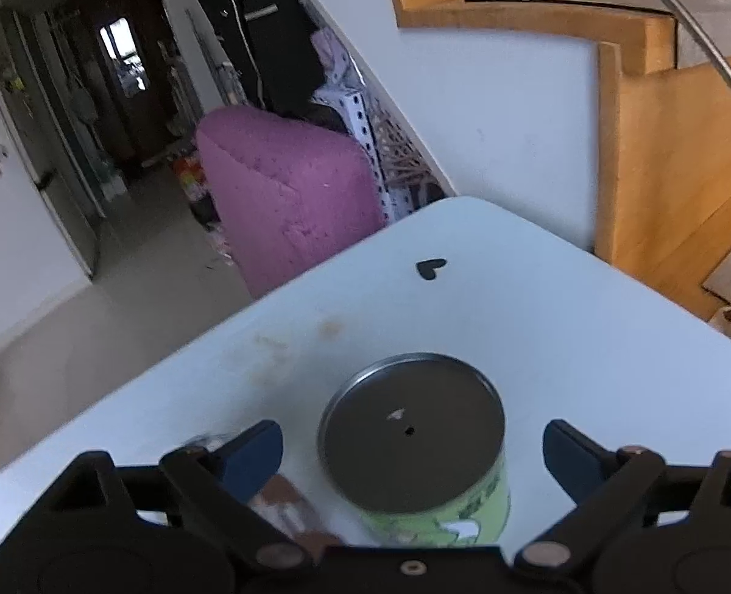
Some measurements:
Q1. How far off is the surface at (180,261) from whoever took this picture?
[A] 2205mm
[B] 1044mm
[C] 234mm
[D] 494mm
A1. [A]

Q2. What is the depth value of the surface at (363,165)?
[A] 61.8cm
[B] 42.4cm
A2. [A]

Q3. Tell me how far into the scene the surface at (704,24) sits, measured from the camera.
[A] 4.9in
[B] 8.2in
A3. [B]

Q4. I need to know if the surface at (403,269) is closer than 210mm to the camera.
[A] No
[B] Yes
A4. [A]

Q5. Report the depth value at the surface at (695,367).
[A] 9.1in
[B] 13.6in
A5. [A]

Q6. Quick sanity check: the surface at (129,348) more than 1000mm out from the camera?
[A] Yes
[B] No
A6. [A]

